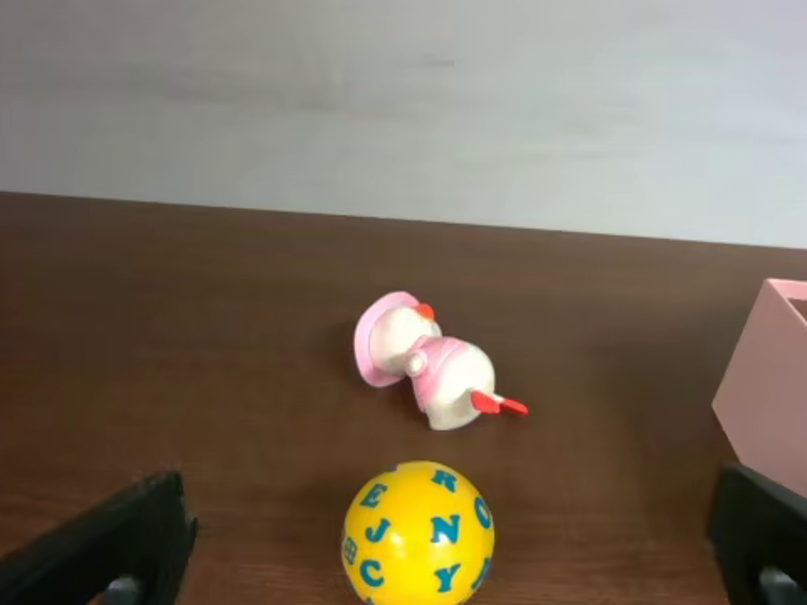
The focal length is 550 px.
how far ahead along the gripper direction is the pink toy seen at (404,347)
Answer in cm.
Approximately 23.1 centimetres
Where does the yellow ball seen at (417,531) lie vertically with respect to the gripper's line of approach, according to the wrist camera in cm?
10.9 centimetres down
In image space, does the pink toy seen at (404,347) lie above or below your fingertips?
Above
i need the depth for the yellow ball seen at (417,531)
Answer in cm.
Approximately 22.3 centimetres
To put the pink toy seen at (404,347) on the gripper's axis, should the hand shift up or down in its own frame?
Down
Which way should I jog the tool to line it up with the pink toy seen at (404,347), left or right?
Left
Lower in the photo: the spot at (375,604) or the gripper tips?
The spot at (375,604)
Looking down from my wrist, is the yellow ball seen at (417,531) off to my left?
Yes
